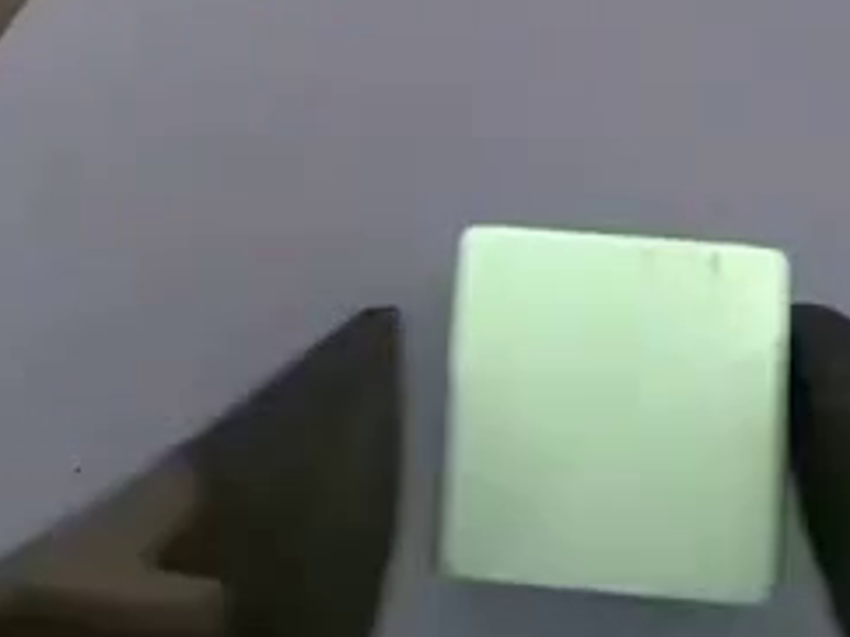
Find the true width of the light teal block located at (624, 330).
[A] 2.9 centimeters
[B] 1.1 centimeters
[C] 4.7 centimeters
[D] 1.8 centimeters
A
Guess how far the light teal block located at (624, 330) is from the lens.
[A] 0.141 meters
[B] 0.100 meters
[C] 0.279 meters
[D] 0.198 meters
B
